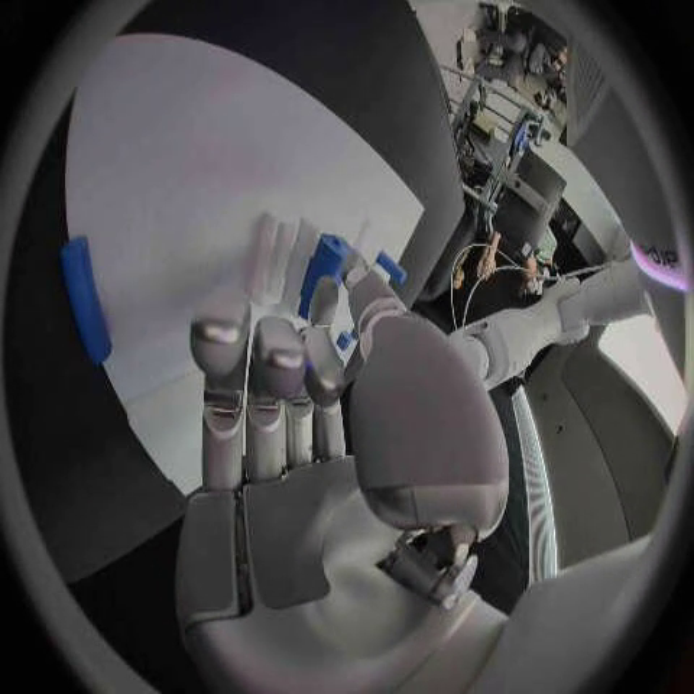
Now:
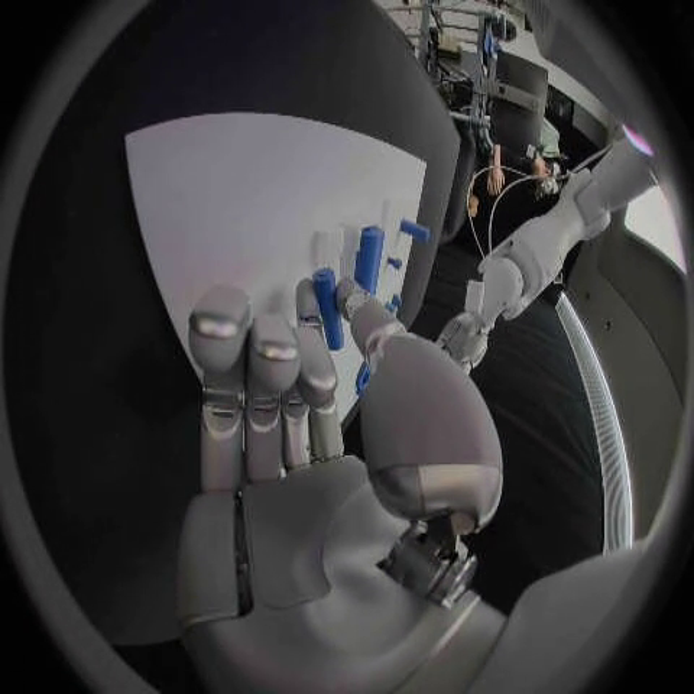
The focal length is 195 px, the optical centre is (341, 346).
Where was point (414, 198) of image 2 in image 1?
[400, 237]
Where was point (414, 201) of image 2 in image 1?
[399, 240]
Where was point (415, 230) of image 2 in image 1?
[392, 268]
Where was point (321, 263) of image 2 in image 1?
[264, 251]
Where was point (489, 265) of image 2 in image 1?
[459, 338]
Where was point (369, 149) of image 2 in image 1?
[362, 155]
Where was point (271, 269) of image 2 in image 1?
[198, 232]
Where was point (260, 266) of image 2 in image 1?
[186, 223]
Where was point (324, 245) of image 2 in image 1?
[275, 233]
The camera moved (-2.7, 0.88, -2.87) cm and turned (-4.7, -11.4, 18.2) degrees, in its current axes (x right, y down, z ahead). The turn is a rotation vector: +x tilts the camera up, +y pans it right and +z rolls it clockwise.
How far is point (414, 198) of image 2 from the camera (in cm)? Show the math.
Match in image 1: (400, 237)
Lens distortion: too large to triangulate
Depth by eye ≈ 27.4 cm
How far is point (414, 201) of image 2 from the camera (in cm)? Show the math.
Match in image 1: (399, 240)
Lens distortion: too large to triangulate
Depth by eye ≈ 28.0 cm
